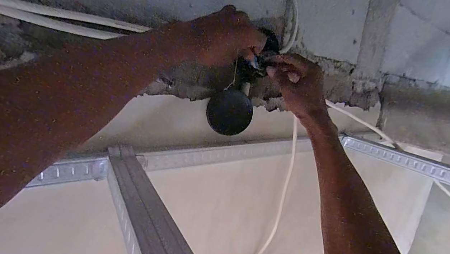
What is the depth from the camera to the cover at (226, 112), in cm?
41.0
